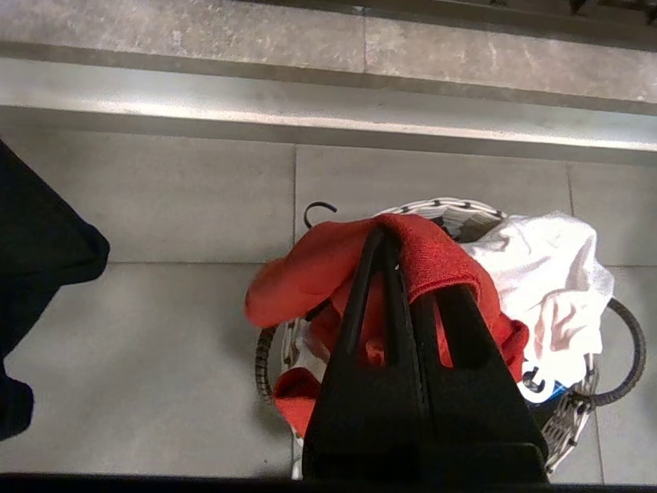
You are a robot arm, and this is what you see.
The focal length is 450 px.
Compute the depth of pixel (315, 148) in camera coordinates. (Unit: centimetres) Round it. 91 centimetres, roughly.
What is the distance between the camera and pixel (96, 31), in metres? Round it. Approximately 0.59 metres.
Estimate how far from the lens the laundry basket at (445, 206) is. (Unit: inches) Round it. Estimated at 21 inches.
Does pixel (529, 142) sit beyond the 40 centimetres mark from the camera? Yes.
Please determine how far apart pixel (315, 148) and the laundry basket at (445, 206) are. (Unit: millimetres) Estimated: 432 millimetres.
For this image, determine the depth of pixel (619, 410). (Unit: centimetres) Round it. About 87 centimetres from the camera.
